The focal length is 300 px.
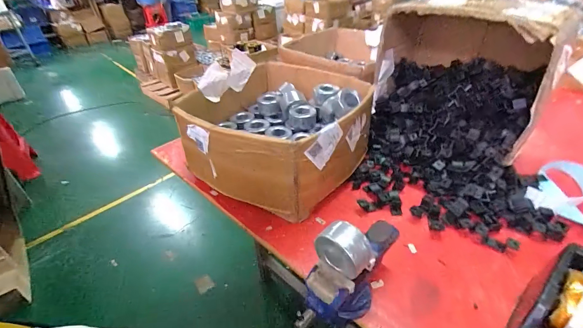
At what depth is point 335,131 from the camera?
0.51m

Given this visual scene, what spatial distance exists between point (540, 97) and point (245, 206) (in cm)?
59.1

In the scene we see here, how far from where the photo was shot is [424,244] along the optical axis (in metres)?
0.51

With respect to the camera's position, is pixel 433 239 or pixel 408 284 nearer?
pixel 408 284

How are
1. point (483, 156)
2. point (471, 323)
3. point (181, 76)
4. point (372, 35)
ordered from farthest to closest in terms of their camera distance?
1. point (181, 76)
2. point (372, 35)
3. point (483, 156)
4. point (471, 323)

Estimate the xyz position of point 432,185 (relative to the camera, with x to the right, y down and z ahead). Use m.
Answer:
(0.288, 0.044, 0.605)

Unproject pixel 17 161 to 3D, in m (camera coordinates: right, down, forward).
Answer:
(-1.817, -0.015, 1.964)

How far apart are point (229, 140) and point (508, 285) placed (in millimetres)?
488

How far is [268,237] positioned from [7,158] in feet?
7.36

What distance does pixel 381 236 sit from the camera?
1.399ft

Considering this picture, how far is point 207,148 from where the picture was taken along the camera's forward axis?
56.8 centimetres

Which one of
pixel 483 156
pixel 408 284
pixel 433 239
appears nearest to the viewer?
pixel 408 284

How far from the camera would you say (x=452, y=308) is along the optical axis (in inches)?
16.44

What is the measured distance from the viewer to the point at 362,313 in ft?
1.34

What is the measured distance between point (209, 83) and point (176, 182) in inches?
51.25

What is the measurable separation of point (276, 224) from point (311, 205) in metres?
0.08

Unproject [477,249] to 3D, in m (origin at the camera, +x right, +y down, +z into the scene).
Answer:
(0.310, 0.143, 0.493)

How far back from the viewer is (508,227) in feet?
1.71

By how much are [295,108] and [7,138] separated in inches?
87.35

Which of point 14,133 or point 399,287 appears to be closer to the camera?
point 399,287

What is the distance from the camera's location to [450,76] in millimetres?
745

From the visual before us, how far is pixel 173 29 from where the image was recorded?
2.53m

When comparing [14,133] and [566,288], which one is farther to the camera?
[14,133]
